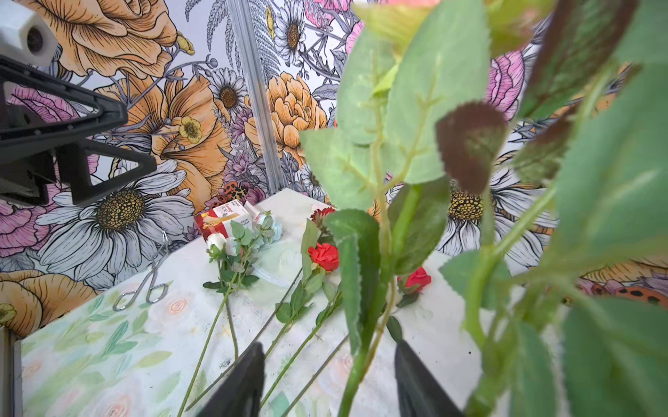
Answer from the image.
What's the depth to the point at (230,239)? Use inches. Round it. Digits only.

23

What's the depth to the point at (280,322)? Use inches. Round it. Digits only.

17

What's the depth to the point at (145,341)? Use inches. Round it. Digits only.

17

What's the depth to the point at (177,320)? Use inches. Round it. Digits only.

18

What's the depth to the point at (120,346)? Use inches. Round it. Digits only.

17

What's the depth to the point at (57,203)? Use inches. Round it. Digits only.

19

